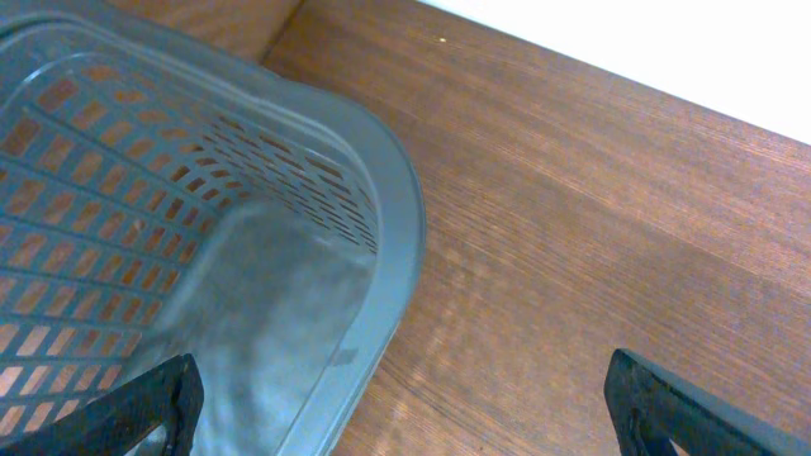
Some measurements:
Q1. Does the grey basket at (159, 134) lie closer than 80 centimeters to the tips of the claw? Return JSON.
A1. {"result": true}

